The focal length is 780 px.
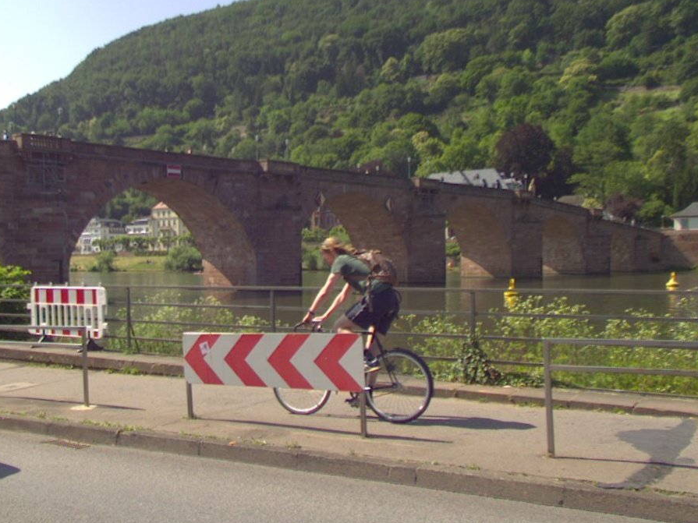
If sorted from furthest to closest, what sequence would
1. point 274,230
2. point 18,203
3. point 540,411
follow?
point 274,230 > point 18,203 > point 540,411

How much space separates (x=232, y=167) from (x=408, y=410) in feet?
228

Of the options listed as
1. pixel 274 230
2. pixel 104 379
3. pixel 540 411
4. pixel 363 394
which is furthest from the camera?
pixel 274 230

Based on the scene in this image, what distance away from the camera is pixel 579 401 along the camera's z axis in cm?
855

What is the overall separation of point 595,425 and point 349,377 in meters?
2.42

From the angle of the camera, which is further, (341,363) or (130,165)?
(130,165)

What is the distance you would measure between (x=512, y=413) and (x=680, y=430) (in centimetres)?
146

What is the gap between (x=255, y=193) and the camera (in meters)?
77.6

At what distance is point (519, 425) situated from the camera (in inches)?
303

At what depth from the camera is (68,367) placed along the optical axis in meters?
11.6

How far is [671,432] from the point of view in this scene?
7.41 meters

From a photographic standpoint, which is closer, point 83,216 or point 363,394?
point 363,394

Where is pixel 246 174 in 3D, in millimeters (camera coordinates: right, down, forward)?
(-10192, -8313, 76497)

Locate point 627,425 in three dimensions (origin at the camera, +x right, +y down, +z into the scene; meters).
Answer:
(2.46, 1.46, 7.68)

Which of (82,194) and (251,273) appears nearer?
(82,194)

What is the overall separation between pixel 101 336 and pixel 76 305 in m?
0.84

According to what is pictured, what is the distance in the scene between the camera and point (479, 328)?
13.1 meters

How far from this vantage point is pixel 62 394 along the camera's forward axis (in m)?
9.68

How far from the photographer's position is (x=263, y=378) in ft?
23.9

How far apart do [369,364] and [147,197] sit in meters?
71.9

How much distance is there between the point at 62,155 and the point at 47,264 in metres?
8.69

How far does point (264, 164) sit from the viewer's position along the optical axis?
77151mm

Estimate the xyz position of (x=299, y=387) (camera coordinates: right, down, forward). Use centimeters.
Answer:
(-47, 113, 718)
